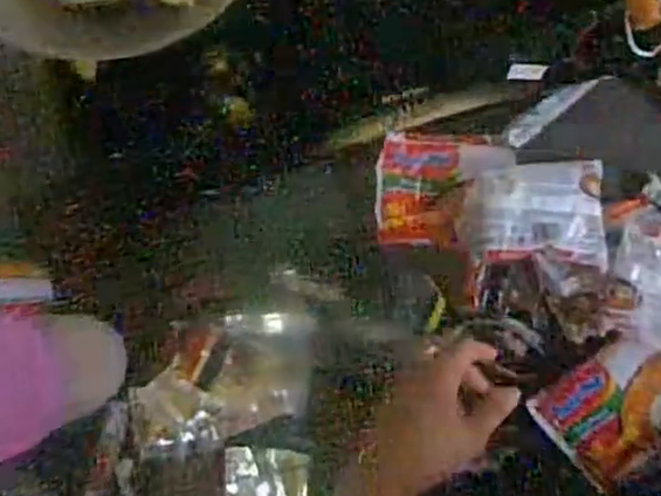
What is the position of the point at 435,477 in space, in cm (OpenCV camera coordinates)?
(9.5, 20.8, 72.6)

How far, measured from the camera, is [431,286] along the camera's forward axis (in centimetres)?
73.2

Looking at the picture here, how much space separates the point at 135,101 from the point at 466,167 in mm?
303

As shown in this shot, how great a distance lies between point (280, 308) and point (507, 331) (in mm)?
209

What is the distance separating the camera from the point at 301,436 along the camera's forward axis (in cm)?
74.9

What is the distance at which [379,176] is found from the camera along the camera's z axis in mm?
724

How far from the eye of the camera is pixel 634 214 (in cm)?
70.1

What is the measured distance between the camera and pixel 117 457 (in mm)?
767

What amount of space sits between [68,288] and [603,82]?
1.696ft

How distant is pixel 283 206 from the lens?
2.431 feet

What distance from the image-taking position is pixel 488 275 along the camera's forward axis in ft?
2.375

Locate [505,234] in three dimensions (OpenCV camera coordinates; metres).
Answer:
(0.146, -0.011, 0.667)

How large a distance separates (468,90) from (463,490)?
1.176 feet

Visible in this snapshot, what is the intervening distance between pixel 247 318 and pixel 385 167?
0.191 m

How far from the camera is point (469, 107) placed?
72.1 cm

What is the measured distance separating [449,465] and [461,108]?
32.2cm

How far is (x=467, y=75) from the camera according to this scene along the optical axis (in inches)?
28.01

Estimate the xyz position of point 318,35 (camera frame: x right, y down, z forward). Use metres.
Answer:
(-0.010, -0.184, 0.697)
